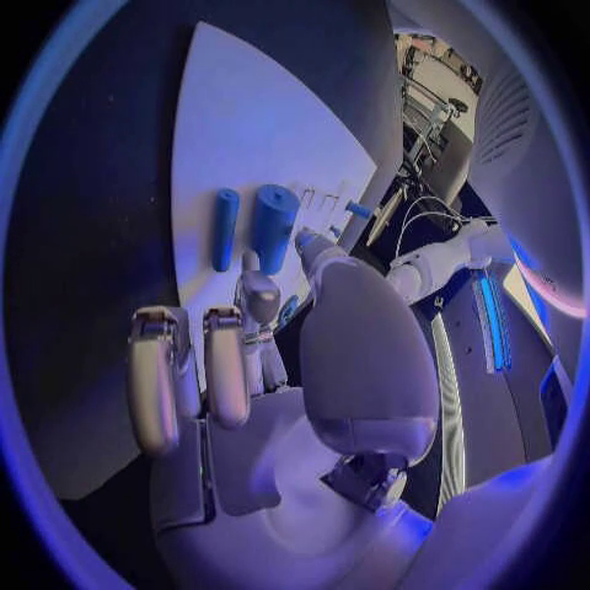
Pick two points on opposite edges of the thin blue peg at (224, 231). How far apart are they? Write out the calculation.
Real size ≈ 5.0 cm
Edge pixels: (222, 271), (228, 190)
Size in pixels = sqrt((228 - 222)^2 + (271 - 190)^2) = 81 px
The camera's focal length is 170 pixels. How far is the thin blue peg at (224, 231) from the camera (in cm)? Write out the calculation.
Depth = focal length * real size / size in pixels = 170 * 5.0 / 81 = 10.5 cm
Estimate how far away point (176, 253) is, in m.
0.097
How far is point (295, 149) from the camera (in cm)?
11.9
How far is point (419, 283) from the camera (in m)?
0.345
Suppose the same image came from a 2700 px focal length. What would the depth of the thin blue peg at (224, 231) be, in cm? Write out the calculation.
Depth = focal length * real size / size in pixels = 2700 * 5.0 / 81 = 166.7 cm
